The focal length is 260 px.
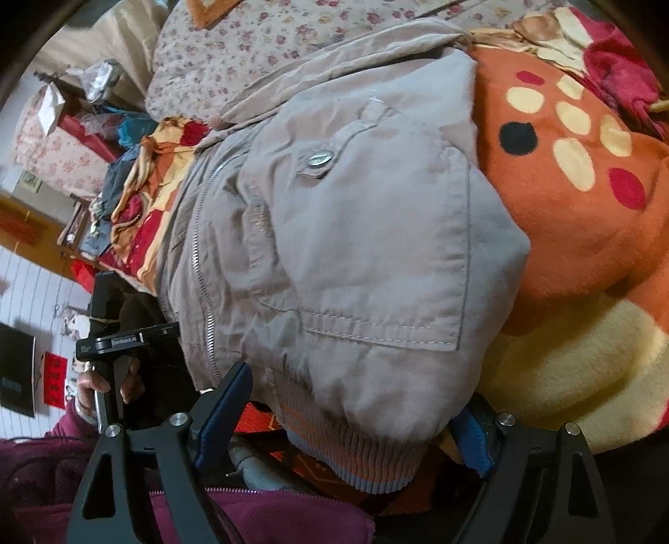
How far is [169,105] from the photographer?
612mm

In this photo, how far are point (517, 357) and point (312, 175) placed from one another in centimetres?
13.2

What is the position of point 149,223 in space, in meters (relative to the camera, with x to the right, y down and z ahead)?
(-0.411, -0.160, 0.444)

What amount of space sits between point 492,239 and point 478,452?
71 millimetres

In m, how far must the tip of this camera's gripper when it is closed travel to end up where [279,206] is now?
0.10

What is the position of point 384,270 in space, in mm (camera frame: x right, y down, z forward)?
(17, -10, 93)

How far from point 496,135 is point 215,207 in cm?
20.2

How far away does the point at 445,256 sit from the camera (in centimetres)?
7.9

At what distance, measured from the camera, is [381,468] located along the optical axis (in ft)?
0.32

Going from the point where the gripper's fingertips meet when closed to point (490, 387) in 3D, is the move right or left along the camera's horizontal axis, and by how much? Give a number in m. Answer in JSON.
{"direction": "right", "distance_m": 0.063}

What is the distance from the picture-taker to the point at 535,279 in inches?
3.22

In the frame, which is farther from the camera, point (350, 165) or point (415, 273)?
point (350, 165)

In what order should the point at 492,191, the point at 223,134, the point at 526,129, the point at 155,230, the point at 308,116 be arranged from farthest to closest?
the point at 155,230 → the point at 223,134 → the point at 308,116 → the point at 526,129 → the point at 492,191

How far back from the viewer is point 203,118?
0.60 m

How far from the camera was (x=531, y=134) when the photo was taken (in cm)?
9.7

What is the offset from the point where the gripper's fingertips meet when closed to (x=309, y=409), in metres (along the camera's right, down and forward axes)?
(-0.016, 0.024, 0.001)

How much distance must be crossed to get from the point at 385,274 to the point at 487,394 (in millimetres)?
67

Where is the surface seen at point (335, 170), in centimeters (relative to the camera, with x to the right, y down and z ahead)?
(-0.1, -6.3, 11.8)

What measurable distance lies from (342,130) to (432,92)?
0.215ft

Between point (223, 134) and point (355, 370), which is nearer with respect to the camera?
point (355, 370)

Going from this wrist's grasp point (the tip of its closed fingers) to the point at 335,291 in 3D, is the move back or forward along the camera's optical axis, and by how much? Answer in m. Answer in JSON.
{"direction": "back", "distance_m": 0.024}

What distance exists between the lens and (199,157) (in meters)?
0.34

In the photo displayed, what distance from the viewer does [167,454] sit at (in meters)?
0.05

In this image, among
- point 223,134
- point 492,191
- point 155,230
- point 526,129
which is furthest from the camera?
point 155,230

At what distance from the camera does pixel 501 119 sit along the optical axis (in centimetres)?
11.0

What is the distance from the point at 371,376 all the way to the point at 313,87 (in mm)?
252

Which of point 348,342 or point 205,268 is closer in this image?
point 348,342
